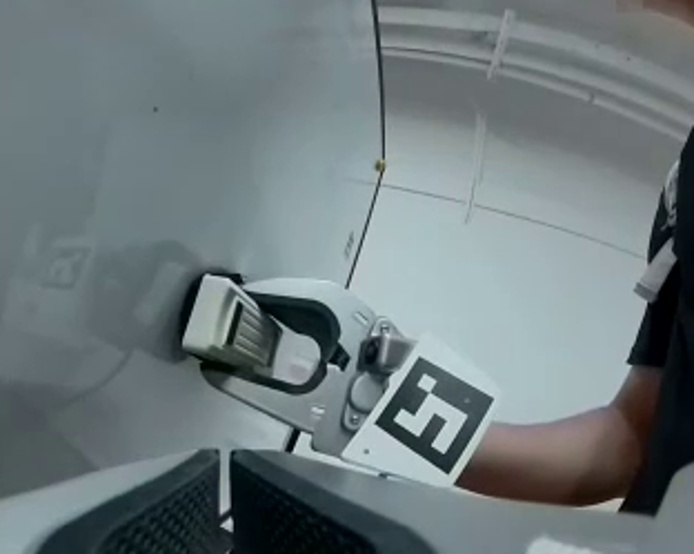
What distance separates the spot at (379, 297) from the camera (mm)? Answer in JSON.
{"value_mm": 1678}
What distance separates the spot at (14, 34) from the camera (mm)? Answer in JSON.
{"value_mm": 66}
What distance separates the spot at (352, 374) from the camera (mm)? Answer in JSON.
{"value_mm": 238}
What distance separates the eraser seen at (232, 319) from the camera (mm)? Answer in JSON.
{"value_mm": 219}
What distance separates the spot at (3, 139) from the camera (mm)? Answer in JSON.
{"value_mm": 75}
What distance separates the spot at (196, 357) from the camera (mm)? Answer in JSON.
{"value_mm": 234}
